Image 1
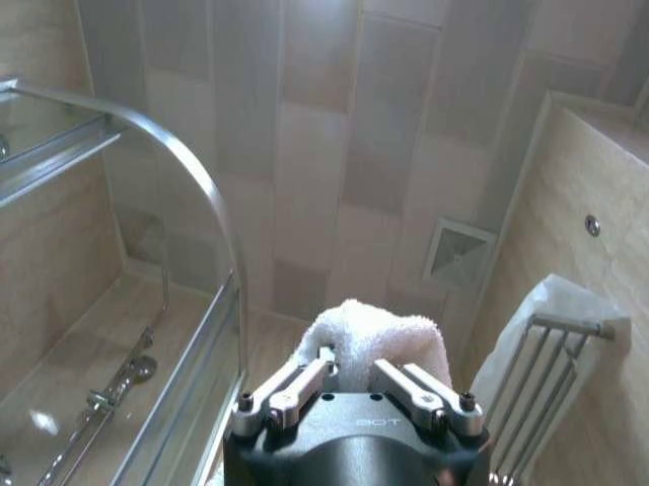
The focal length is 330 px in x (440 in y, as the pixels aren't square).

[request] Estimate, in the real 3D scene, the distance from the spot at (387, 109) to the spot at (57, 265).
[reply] Best guess: 1.53 metres.
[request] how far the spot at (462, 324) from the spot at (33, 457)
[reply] That's roughly 1.83 metres.
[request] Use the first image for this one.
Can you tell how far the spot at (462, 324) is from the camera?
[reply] Looks like 1.67 metres.
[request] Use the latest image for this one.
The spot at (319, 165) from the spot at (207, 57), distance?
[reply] About 0.58 metres.
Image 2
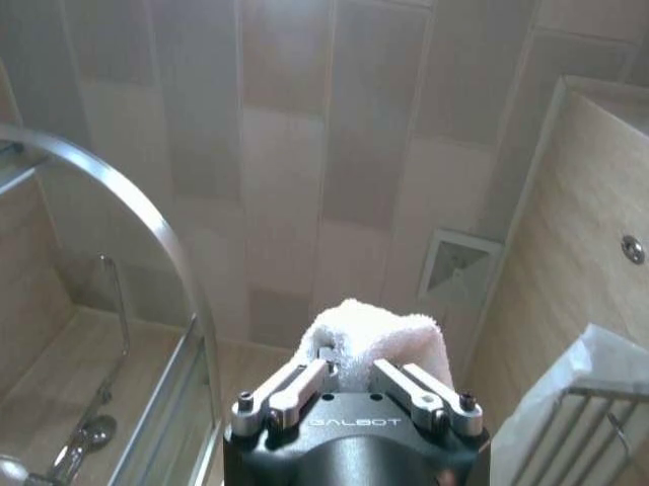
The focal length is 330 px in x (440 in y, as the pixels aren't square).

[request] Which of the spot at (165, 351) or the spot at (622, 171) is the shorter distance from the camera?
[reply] The closer one is the spot at (622, 171).
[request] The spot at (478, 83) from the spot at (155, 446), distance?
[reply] Roughly 1.25 metres in a straight line.
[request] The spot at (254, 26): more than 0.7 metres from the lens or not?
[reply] Yes
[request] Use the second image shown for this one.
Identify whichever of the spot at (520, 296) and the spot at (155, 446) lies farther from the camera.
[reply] My answer is the spot at (520, 296).
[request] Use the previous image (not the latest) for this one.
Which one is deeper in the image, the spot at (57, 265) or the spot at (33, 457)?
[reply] That's the spot at (57, 265).
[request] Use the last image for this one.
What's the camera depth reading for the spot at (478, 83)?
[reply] Looks like 1.06 metres.
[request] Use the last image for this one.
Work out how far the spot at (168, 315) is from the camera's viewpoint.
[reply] Depth: 1.60 metres.
